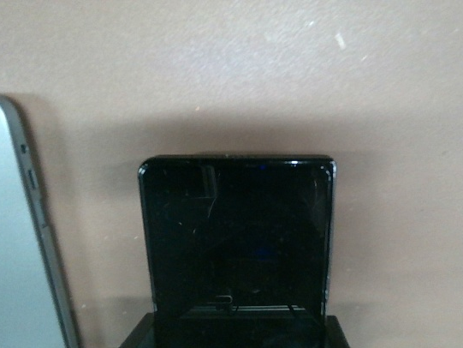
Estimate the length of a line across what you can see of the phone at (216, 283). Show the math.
Physical span: about 6.9 cm
Opposite edges: (151, 283), (327, 283)
Span in the image = 327 - 151 = 176 px
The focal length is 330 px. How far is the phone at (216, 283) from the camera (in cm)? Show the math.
Distance = focal length * physical span / span in the image = 330 * 6.9 / 176 = 12.9 cm
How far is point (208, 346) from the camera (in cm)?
13.7
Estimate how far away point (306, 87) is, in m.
0.13
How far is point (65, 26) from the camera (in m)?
0.12
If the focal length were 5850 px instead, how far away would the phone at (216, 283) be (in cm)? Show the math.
Distance = focal length * physical span / span in the image = 5850 * 6.9 / 176 = 229.3 cm
